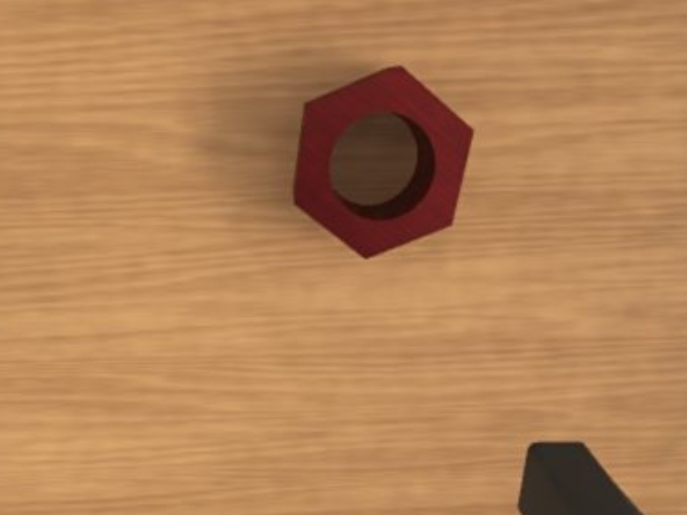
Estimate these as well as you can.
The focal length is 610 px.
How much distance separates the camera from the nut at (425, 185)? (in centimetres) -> Its depth is about 15.1cm.
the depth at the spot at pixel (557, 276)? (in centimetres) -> Roughly 17.8cm.
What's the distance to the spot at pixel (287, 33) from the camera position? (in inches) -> Maybe 6.1in.
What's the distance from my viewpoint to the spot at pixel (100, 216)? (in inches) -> 6.3in.
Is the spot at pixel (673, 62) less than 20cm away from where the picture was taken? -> Yes.
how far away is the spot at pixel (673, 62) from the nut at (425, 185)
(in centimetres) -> Roughly 7.2cm.
